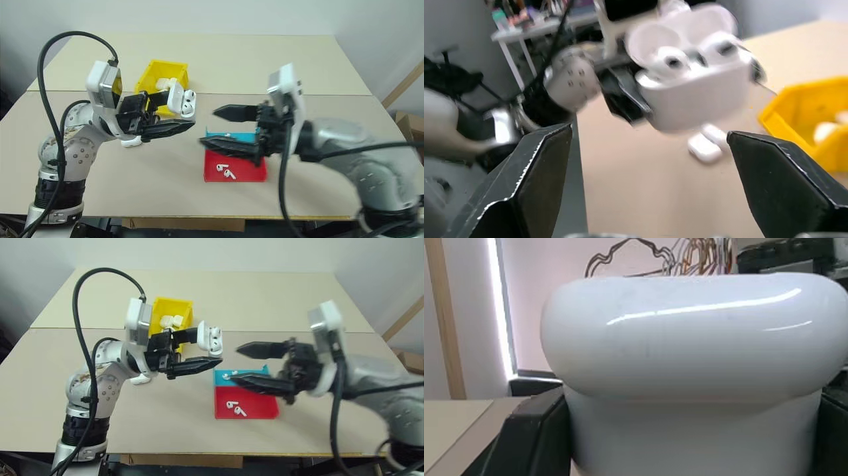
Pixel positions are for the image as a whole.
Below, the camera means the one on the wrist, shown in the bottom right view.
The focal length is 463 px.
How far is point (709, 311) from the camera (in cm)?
7.7
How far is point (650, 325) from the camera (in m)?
0.077
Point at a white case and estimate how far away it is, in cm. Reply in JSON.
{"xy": [698, 383], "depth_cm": 7.9}
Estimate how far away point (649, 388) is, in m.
0.080
